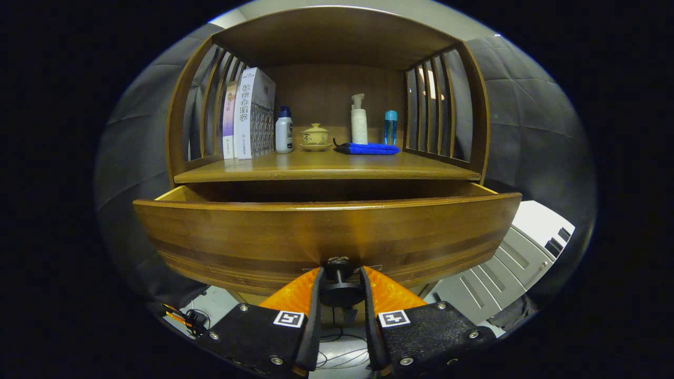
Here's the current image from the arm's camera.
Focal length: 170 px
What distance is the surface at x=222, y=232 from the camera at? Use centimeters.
10.4 centimeters.
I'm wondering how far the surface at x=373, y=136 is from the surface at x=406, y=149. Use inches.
5.3 inches.
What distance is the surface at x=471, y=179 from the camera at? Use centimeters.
24.5 centimeters.
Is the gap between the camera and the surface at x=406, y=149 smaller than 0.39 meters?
No.
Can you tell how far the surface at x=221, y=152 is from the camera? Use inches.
14.0 inches.
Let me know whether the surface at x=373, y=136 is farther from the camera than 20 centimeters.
Yes.
